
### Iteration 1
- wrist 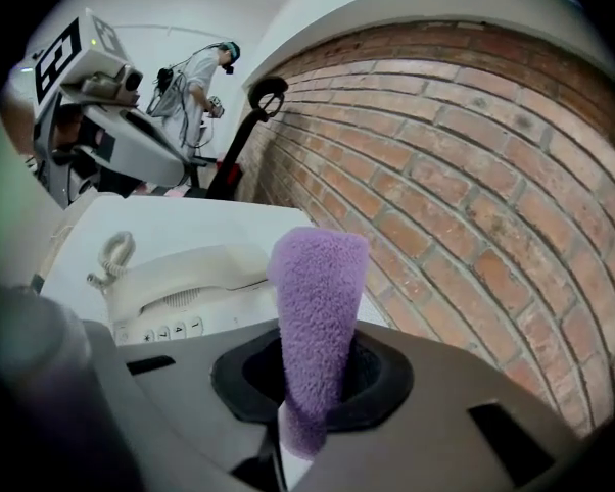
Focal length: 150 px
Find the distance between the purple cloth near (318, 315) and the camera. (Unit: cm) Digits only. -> 5.9

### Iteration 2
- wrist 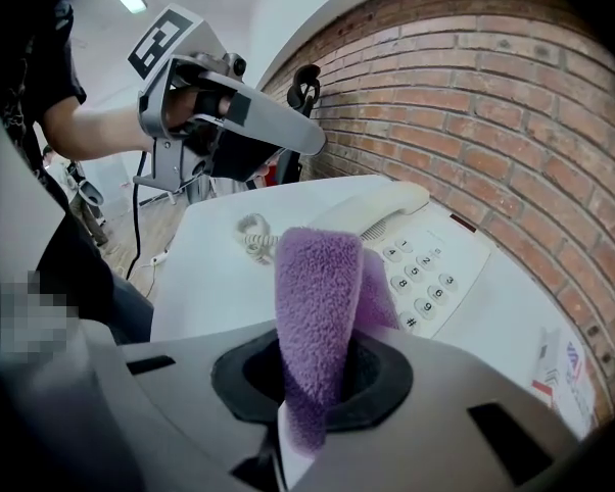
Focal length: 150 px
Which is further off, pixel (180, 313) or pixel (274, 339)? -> pixel (180, 313)
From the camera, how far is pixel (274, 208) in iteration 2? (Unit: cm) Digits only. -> 30.1
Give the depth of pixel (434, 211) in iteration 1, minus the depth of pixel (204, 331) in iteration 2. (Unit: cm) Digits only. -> 8.0

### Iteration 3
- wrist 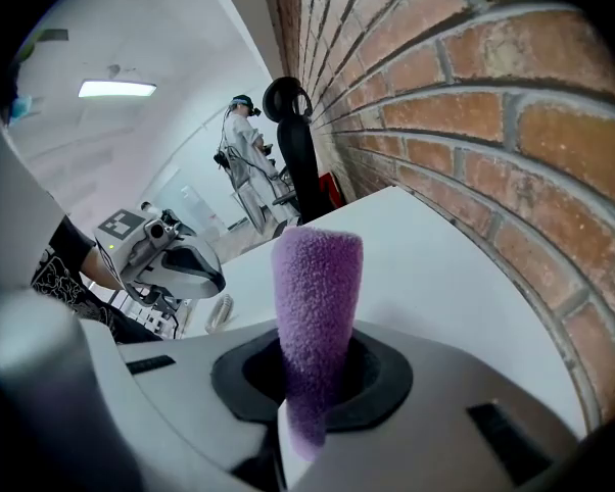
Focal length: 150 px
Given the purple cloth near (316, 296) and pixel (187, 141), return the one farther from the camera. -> pixel (187, 141)
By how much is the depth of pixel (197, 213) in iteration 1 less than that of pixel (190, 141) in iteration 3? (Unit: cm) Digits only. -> 214.3

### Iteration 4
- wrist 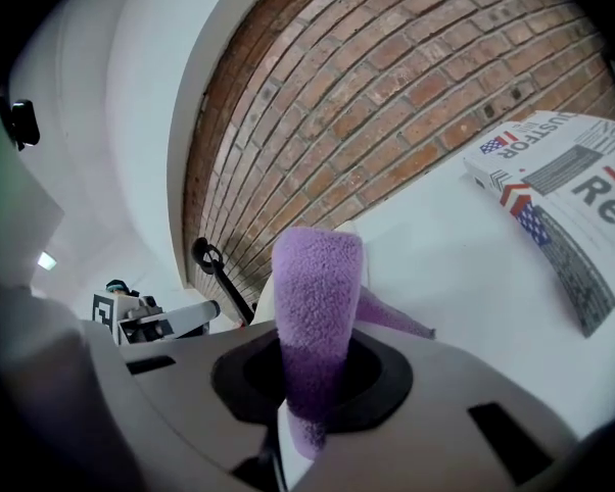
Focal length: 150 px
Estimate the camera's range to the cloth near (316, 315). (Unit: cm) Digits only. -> 6.0
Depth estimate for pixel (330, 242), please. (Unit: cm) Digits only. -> 6.5
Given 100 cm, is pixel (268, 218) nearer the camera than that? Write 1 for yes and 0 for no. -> 1
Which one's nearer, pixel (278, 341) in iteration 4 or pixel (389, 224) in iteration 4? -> pixel (278, 341) in iteration 4
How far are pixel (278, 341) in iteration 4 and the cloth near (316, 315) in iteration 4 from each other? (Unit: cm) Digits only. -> 2.5
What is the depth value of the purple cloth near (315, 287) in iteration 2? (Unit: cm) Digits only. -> 6.0
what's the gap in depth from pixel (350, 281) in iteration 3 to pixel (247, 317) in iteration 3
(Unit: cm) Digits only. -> 19.6
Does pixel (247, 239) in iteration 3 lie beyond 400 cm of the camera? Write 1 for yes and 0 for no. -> 0
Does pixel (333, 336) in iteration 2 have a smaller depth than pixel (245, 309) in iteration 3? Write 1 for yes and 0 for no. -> 1
